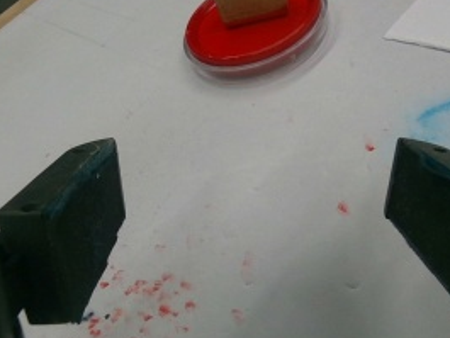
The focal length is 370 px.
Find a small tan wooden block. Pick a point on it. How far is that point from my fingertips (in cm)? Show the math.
Where the fingertips would meet: pixel (252, 169), depth ≈ 10.8 cm
Small tan wooden block: pixel (252, 2), depth ≈ 18.5 cm
Forward = object depth − fingertip depth = 18.5 − 10.8 = 7.7 cm
Right of the fingertips ≈ 0.3 cm
Down from the fingertips ≈ -8.8 cm
Straight-line distance = √(forward² + right² + down²) = √(7.7² + 0.3² + (-8.8)²) = 11.7 cm
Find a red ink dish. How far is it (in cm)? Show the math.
Position in the image: (241, 51)
Opposite edges: (186, 45), (326, 17)
Size in pixels = √((326 − 186)² + (45 − 17)²) = 143 px
Real size ≈ 7.5 cm
Distance = focal length × real size ÷ size in pixels = 370 × 7.5 ÷ 143 = 19.4 cm
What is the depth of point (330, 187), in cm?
14.5
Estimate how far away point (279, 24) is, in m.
0.187
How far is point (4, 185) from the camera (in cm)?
21.1
